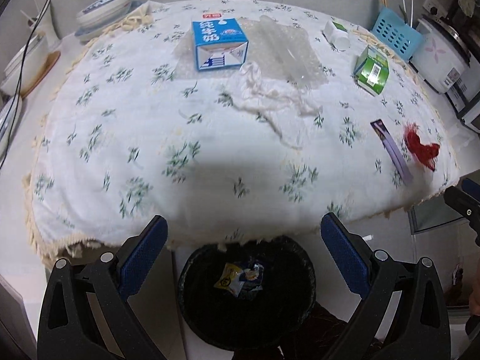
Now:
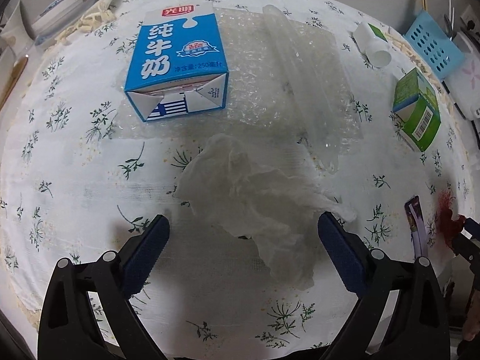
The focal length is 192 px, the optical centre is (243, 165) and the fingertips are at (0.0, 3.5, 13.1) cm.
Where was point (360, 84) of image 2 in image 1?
[327, 59]
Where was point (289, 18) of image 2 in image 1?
[277, 23]
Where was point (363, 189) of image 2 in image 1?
[332, 107]
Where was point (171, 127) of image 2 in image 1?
[213, 73]
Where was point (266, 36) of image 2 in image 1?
[262, 33]
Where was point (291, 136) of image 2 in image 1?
[282, 79]
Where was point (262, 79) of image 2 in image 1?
[262, 54]
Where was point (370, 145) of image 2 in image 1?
[335, 87]
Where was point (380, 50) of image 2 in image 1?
[341, 37]
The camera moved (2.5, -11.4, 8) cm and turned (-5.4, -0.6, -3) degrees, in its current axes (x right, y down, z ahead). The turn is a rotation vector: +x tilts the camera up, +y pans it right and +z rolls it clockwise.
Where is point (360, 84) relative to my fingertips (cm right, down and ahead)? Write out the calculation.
In image 1: (327, 59)
Lens distortion: too large to triangulate
Depth ≈ 18.1 cm
Right of the camera ≈ 13.8 cm
Down from the camera ≈ -9.6 cm
From the fingertips = (right, down, depth) − fingertips = (13.8, -9.6, 18.1) − (0.0, 3.5, 13.1) = (13.8, -13.1, 5.0) cm
Is that point where the fingertips would close? no
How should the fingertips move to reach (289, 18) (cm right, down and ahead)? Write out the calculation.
In image 1: (277, 23)
Lens distortion: too large to triangulate
Depth ≈ 21.0 cm
Right of the camera ≈ 6.7 cm
Down from the camera ≈ -21.1 cm
From the fingertips = (right, down, depth) − fingertips = (6.7, -21.1, 21.0) − (0.0, 3.5, 13.1) = (6.7, -24.6, 7.9) cm
Is that point where the fingertips would close? no
